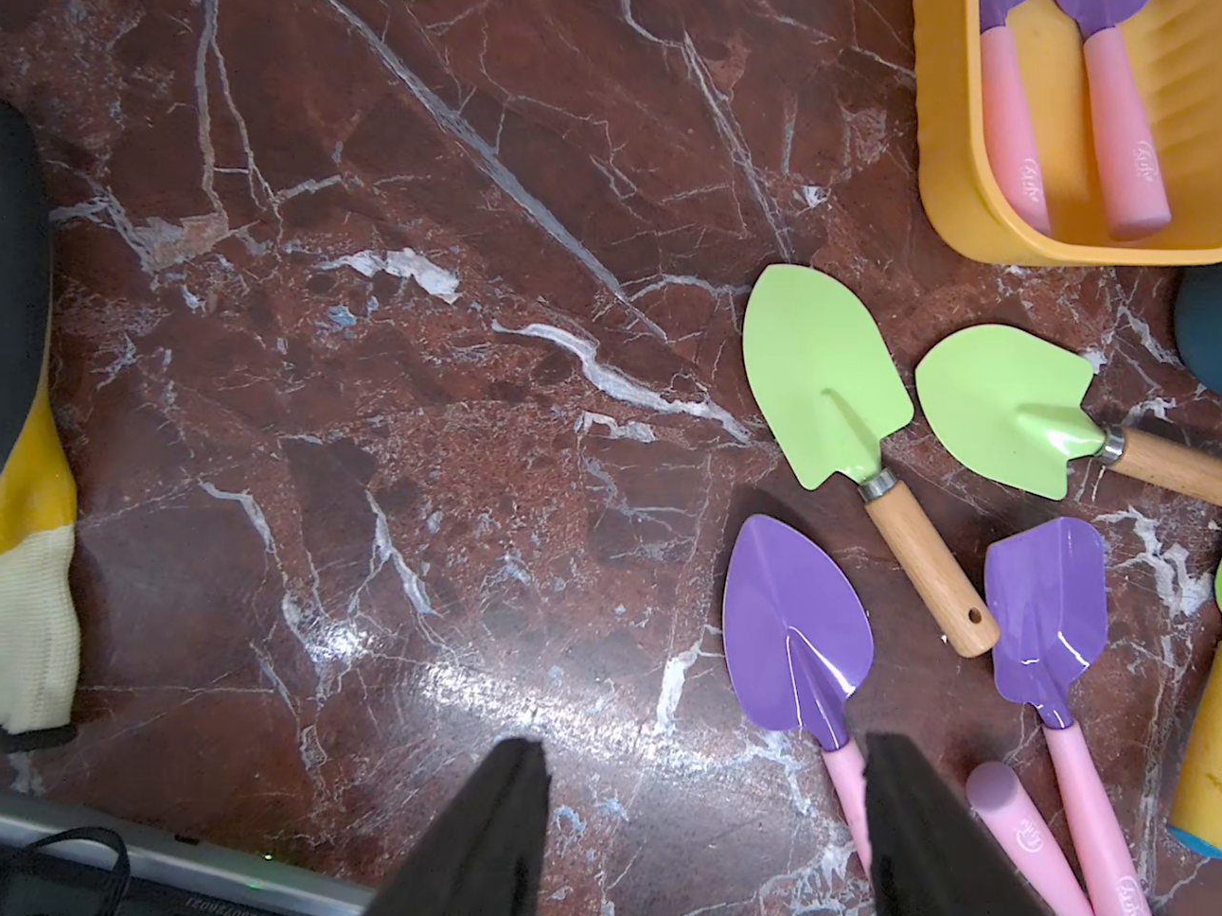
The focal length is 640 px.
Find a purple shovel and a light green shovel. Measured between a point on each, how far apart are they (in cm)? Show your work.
Purple shovel: at (797, 627), depth ~ 30.1 cm
Light green shovel: at (829, 391), depth ~ 30.9 cm
Gap in the image plane ~ 10.6 cm
Depth gap = 30.9 - 30.1 = 0.8 cm
Distance = sqrt(gap in the image plane**2 + depth gap**2) = sqrt(10.6**2 + 0.8**2) = 10.6 cm
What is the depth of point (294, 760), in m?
0.264
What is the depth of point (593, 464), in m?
0.289
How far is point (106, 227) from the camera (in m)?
0.250
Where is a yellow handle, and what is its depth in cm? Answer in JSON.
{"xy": [1201, 820], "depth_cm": 31.4}
